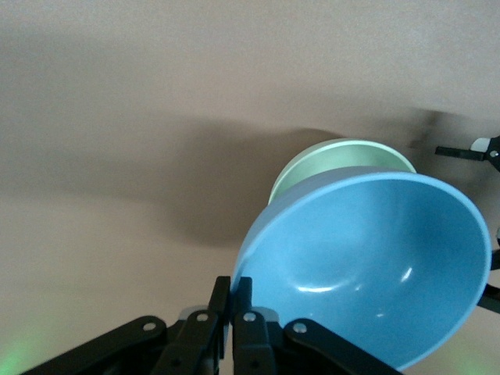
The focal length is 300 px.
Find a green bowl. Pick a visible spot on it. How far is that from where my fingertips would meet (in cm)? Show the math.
Where the fingertips would meet: at (233, 305), depth: about 16.4 cm
Green bowl: at (336, 156), depth: about 25.2 cm
Ahead = object depth - fingertip depth = 25.2 - 16.4 = 8.8 cm
Right of the fingertips: about 8.0 cm
Down from the fingertips: about -9.1 cm
Total distance = sqrt(ahead^2 + right^2 + down^2) = sqrt(8.8^2 + 8.0^2 + (-9.1)^2) = 15.0 cm
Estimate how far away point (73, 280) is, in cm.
34.2
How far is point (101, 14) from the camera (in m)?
0.230
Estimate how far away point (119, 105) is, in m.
0.260
